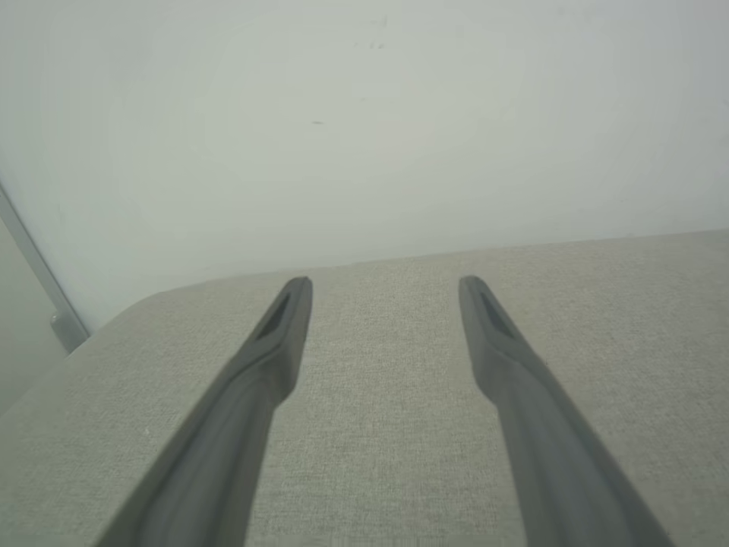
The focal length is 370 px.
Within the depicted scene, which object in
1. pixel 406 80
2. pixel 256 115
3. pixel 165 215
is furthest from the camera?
pixel 165 215

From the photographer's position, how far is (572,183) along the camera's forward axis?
57.3 centimetres

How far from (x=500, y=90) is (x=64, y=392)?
635 mm

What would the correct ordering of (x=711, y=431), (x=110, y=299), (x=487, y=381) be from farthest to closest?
(x=110, y=299) > (x=711, y=431) > (x=487, y=381)

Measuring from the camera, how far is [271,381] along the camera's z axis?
0.083 m

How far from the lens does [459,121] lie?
1.803 feet

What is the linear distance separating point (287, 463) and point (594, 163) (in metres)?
0.601

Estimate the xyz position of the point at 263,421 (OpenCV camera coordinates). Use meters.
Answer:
(-0.020, 0.030, 0.079)

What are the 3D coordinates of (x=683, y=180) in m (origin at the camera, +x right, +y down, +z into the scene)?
(0.526, -0.153, 0.546)

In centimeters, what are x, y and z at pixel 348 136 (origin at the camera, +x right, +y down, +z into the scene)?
(-2.4, -21.8, 58.4)

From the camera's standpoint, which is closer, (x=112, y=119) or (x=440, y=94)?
(x=440, y=94)

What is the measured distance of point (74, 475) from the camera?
27.0 centimetres

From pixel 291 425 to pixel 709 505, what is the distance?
24.4 centimetres

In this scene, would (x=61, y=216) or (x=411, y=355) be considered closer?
(x=411, y=355)

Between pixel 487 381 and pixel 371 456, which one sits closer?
pixel 487 381

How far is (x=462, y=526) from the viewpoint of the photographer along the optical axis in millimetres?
187

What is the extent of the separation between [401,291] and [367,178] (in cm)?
28.3

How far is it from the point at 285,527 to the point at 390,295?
0.750 ft

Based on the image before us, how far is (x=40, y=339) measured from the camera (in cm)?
78.8

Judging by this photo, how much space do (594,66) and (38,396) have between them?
30.65 inches

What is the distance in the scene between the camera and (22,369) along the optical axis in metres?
0.751

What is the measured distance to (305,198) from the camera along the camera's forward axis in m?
0.648

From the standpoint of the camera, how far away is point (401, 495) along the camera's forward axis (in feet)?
0.680
